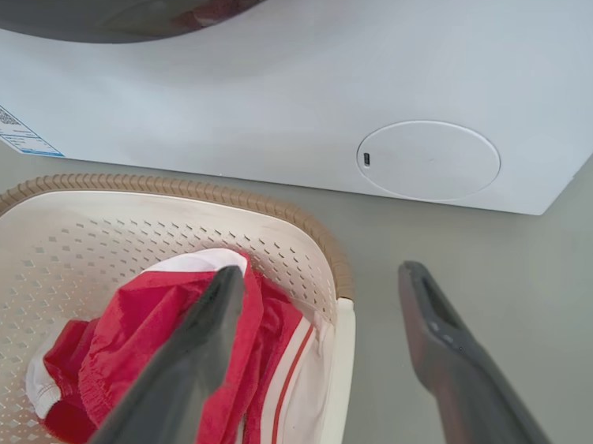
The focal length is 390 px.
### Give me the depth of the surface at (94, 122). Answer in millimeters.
about 323mm

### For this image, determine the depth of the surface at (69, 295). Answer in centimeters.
about 33.7cm

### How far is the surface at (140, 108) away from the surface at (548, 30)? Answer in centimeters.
about 25.6cm

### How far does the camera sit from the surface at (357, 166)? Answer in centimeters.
about 28.4cm

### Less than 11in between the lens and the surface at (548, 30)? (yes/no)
yes

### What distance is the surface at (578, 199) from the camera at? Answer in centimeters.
about 33.5cm

